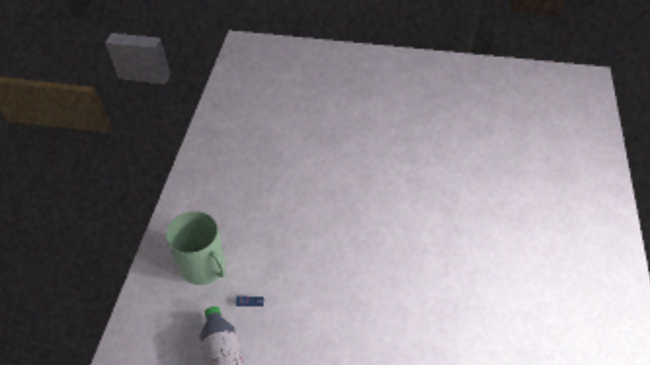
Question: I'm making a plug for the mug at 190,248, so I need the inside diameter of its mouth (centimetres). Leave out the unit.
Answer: 9.6

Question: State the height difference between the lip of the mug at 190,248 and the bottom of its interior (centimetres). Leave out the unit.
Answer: 11.8

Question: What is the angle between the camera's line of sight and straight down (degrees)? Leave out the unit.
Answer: 40

